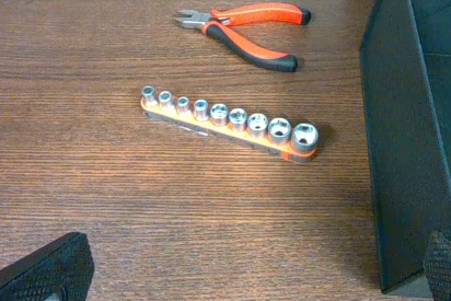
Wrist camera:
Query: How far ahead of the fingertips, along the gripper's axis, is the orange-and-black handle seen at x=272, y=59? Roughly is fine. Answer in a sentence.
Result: The axial distance from the jaws to the orange-and-black handle seen at x=272, y=59 is 0.19 meters.
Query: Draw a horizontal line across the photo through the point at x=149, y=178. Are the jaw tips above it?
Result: No.
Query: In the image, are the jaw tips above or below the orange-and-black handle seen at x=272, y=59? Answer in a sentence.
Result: The jaw tips appear below the orange-and-black handle seen at x=272, y=59 in the image.
